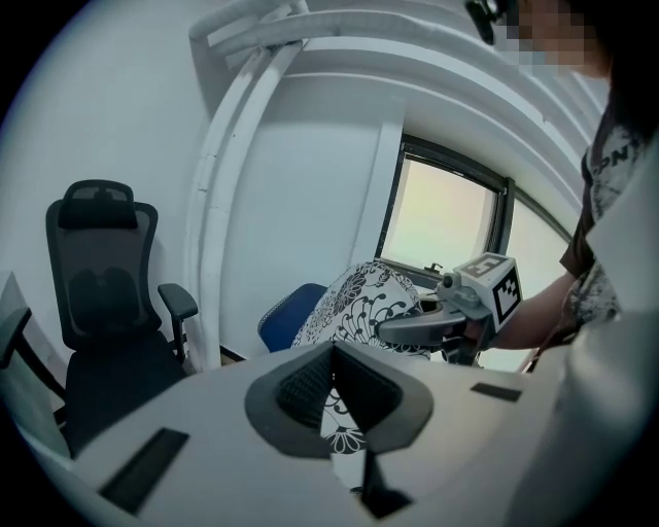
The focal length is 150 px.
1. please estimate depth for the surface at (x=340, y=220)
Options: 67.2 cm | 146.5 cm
67.2 cm
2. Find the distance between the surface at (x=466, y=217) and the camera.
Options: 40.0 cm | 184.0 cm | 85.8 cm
85.8 cm
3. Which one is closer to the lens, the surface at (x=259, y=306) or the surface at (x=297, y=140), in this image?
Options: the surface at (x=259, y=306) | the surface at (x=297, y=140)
the surface at (x=297, y=140)
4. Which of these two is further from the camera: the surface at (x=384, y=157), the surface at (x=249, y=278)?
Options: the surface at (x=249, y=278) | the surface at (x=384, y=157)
the surface at (x=249, y=278)
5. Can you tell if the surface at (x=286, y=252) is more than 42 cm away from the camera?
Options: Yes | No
Yes
